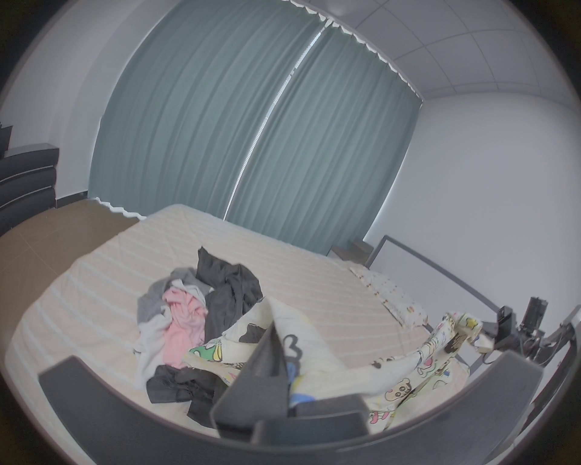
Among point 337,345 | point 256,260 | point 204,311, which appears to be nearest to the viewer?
point 204,311

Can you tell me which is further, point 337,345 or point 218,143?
point 218,143

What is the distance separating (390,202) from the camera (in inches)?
66.02

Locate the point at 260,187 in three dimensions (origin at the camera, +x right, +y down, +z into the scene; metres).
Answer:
(-0.272, -0.419, 1.413)

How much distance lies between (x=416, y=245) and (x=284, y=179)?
4.645ft

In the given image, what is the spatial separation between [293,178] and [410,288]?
149.0 centimetres

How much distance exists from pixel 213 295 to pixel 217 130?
4.487ft

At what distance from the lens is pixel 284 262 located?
3.176 ft

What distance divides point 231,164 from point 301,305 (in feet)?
4.106

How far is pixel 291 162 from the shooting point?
1.390 meters

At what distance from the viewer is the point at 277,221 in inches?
61.92

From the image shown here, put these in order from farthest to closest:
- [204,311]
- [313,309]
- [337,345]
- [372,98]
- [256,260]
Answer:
[372,98]
[256,260]
[313,309]
[337,345]
[204,311]

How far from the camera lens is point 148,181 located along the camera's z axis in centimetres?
113.6

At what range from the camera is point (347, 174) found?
5.113 feet

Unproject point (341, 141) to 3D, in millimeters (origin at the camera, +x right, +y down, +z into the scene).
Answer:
(534, -926, 1408)

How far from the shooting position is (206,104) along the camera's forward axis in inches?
40.24

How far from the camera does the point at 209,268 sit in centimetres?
45.0

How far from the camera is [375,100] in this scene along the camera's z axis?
1.283m

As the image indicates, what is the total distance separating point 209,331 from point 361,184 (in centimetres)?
184.3

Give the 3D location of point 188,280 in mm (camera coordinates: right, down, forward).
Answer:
(-260, 125, 351)

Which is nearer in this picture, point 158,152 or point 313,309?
point 313,309

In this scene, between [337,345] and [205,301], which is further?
[337,345]

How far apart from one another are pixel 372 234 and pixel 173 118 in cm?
244.1
